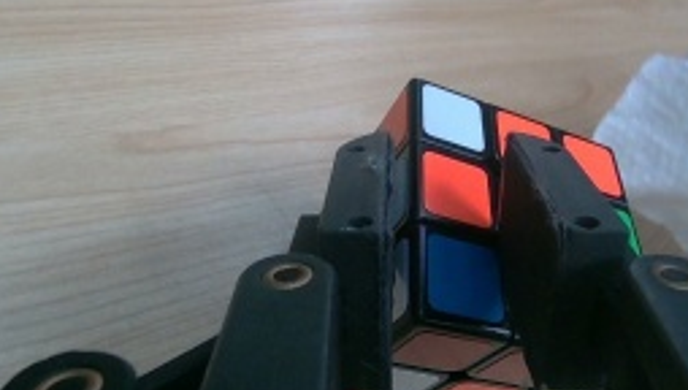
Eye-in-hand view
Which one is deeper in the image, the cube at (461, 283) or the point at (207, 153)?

Probably the point at (207, 153).

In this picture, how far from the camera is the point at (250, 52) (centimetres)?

The camera is 18.7 centimetres from the point at (250, 52).

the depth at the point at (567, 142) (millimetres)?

Estimated at 115 millimetres.

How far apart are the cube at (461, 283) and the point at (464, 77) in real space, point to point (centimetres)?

About 15.7 centimetres.

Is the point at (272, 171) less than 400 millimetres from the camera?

yes

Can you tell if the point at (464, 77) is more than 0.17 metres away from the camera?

yes

